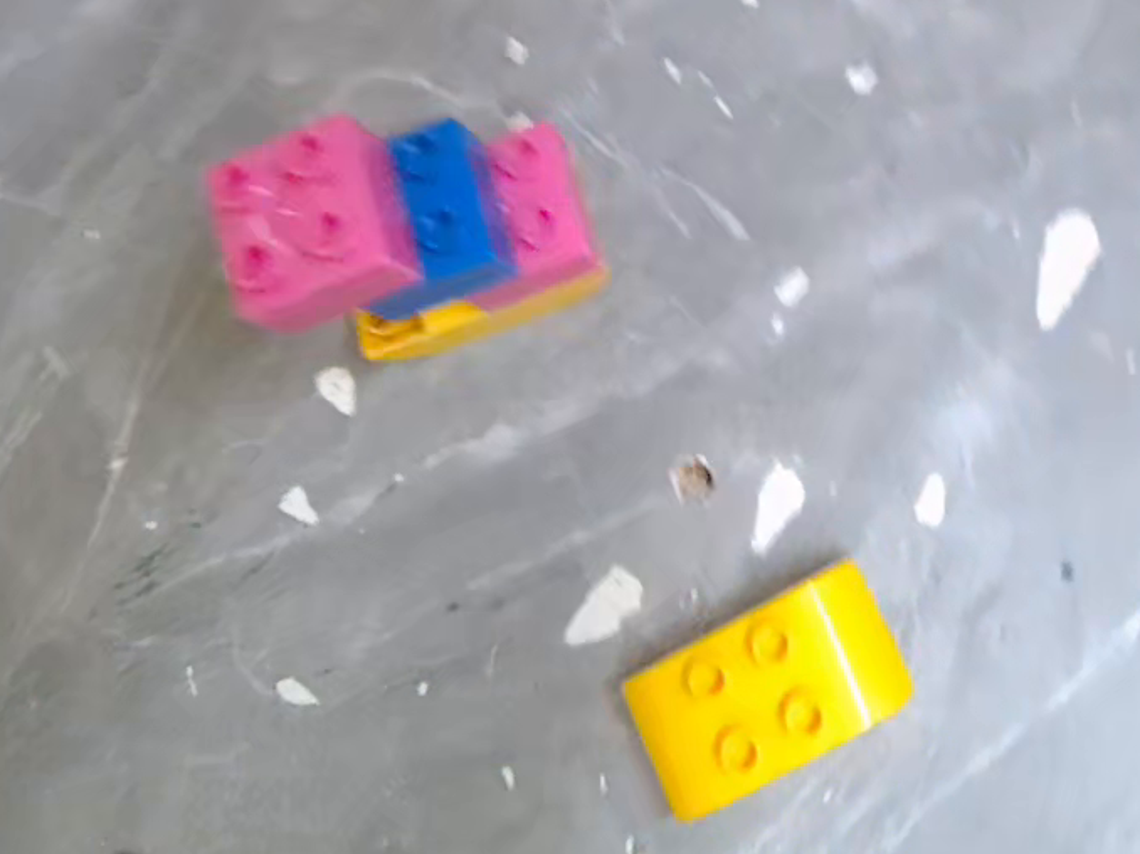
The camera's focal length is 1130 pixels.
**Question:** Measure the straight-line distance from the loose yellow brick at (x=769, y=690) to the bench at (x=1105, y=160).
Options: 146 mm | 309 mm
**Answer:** 146 mm

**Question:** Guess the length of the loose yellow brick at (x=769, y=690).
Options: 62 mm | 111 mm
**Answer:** 62 mm

